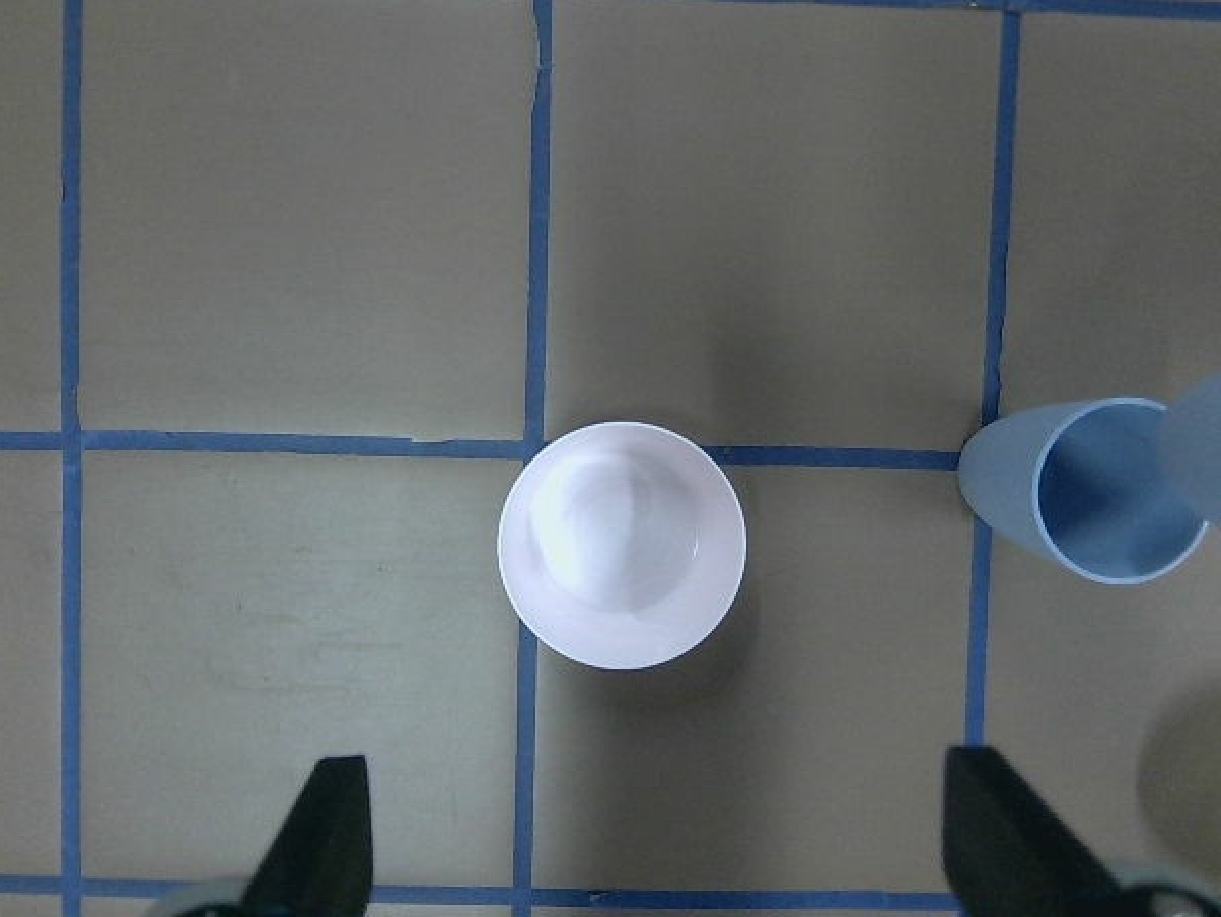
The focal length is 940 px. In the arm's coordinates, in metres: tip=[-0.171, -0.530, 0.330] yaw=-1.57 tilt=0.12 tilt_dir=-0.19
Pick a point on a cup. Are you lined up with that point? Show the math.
Cup: at (1065, 479)
Spot straight below the gripper: (593, 545)
Gap right in the picture: about 0.243 m
Gap up in the picture: about 0.031 m
Picture right, in the arm's axes = (cos(yaw), sin(yaw)) = (cos(-1.57), sin(-1.57)) = (0.001, -1.000)
Picture up, in the arm's axes = (-sin(yaw), cos(yaw)) = (1.000, 0.001)
Move = gap right * picture right + gap up * picture up = 0.243 * (0.001, -1.000) + 0.031 * (1.000, 0.001) = (0.031, -0.243) m
Target = tip + move = (-0.171, -0.530) + (0.031, -0.243) = (-0.140, -0.773) m
Distance to move = sqrt(0.031^2 + (-0.243)^2) = 0.245 m
Lined up (within 0.02 m)? 0.245 >= 0.02, so no
